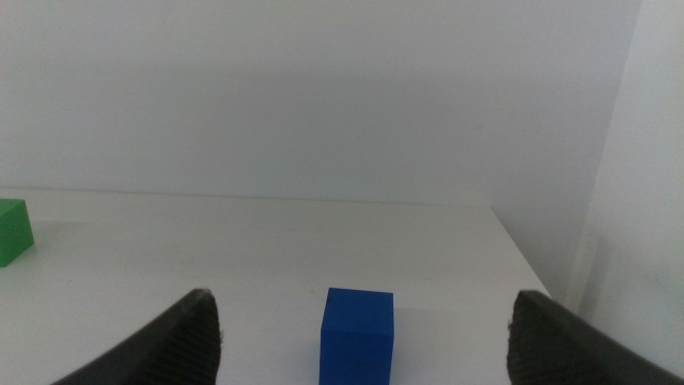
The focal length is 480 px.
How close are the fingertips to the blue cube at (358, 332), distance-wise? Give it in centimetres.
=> ~21.2 centimetres
